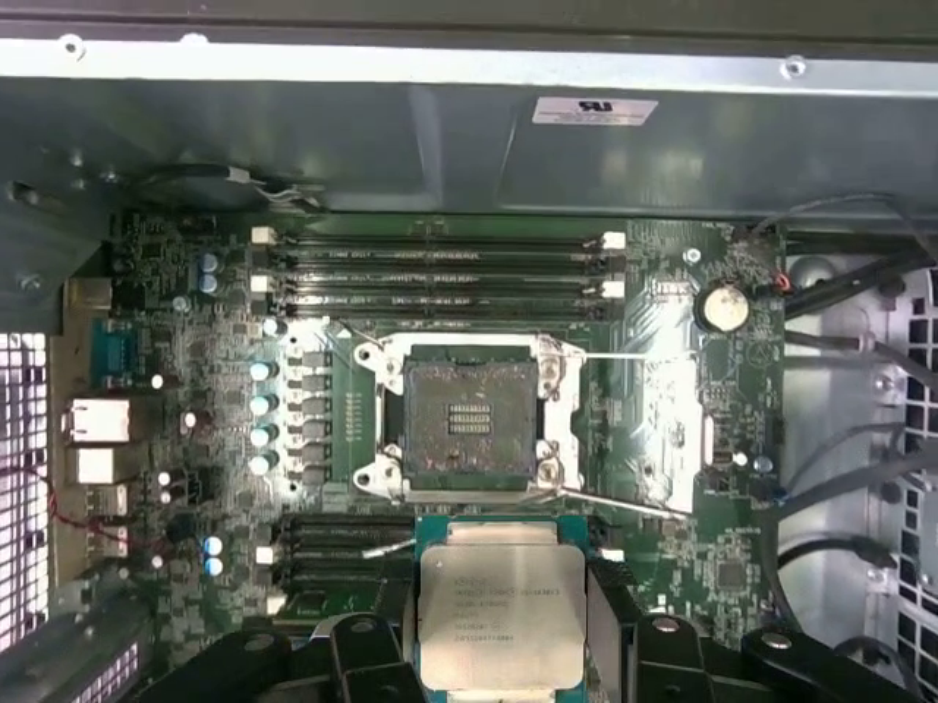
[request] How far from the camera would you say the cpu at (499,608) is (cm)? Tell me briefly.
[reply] From where the picture was taken, the cpu at (499,608) is about 15.0 centimetres away.
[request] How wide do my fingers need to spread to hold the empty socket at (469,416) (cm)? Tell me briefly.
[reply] A gripper closing on the empty socket at (469,416) needs an opening of about 5.8 centimetres.
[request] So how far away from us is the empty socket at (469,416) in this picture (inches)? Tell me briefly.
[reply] The empty socket at (469,416) lies at roughly 10.2 inches from the camera.
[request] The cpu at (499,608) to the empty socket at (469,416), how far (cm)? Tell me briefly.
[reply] The estimated distance from the empty socket at (469,416) to the cpu at (499,608) is 11.7 centimetres.
